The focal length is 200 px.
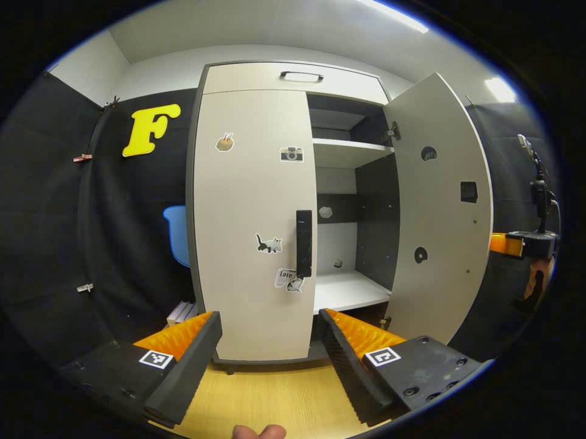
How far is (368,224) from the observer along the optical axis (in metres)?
0.66

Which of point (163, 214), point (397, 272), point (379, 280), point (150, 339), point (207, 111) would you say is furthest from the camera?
point (163, 214)

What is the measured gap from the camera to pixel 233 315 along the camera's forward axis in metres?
0.40

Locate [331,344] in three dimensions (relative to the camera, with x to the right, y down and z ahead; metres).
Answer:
(0.028, 0.091, 0.102)

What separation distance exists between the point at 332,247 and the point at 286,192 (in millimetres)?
433

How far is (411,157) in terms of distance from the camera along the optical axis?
377 millimetres

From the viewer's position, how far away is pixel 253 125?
372 millimetres

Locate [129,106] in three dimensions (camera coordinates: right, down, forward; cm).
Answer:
(-78.8, -66.6, 55.5)

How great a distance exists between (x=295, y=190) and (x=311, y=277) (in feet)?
0.70

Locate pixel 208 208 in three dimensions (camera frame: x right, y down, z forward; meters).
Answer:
(-0.167, -0.025, 0.367)

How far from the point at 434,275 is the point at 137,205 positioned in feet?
3.37

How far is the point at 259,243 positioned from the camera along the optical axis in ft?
1.28

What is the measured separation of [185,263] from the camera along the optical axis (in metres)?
0.74

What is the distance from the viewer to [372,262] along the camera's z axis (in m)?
0.63

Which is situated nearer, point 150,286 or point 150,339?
point 150,339

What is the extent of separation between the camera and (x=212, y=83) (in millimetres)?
348

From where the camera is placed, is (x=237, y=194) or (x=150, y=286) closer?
(x=237, y=194)

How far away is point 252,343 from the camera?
41.4cm

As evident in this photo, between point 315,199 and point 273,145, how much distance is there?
15.4 cm

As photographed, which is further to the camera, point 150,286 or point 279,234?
point 150,286

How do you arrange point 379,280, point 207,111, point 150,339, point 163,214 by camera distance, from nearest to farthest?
point 150,339 < point 207,111 < point 379,280 < point 163,214

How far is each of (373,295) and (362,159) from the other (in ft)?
1.52

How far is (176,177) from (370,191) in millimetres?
756
